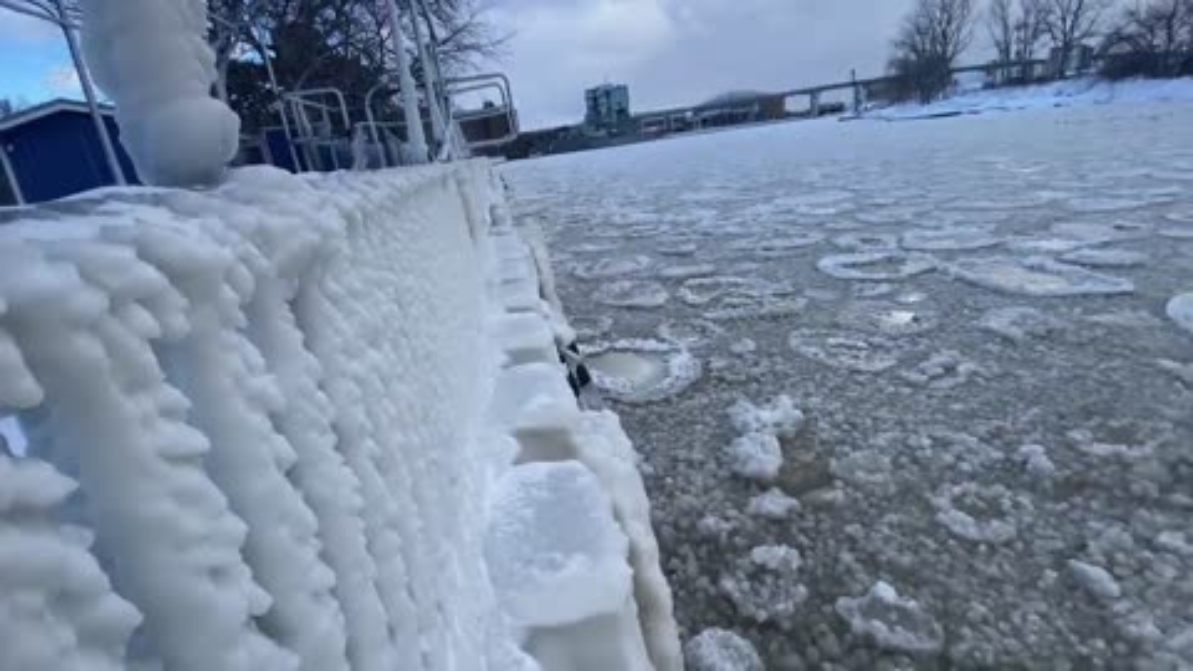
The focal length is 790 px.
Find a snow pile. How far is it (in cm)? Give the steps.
Position in the image: (555, 545)
Edge pixels: (533, 463), (577, 620)
Apparent size = sqrt((577 - 533)^2 + (620 - 463)^2) = 163 px
Actual size: about 45.5 cm
Depth = focal length * actual size / apparent size = 790 * 45.5 / 163 = 220.5 cm
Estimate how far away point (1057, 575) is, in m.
2.696
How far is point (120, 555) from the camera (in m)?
1.354
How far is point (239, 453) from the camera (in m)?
1.478
